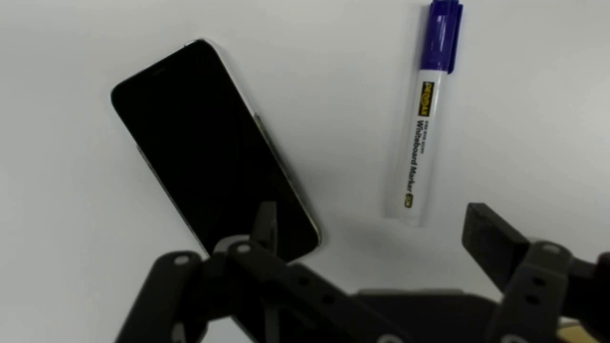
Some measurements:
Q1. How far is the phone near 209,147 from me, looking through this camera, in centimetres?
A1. 21.4

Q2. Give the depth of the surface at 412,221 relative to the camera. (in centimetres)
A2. 22.9

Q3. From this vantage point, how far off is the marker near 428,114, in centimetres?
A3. 20.5

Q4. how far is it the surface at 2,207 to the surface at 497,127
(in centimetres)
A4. 32.1

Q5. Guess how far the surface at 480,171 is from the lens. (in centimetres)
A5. 22.1

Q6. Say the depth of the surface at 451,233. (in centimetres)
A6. 23.0

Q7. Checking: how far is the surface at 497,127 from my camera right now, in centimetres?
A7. 21.4

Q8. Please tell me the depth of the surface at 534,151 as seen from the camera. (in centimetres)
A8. 21.7

